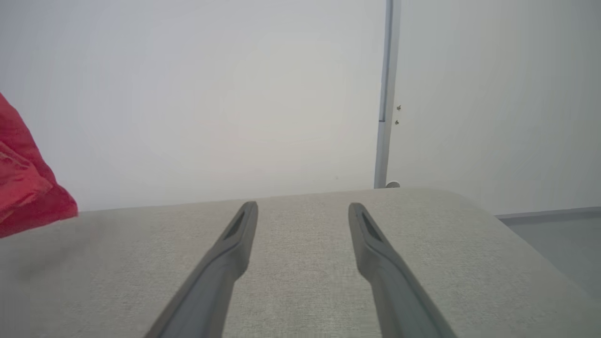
point (558, 289) range from camera:
24.4 centimeters
proximity winner the grey upright strip near (385, 93) vs point (281, 42):
point (281, 42)
point (335, 125) range from camera:
58.3 centimeters
viewer distance to point (233, 196):
64.1 centimeters
camera-to-point (176, 307) distance:
6.1 centimeters
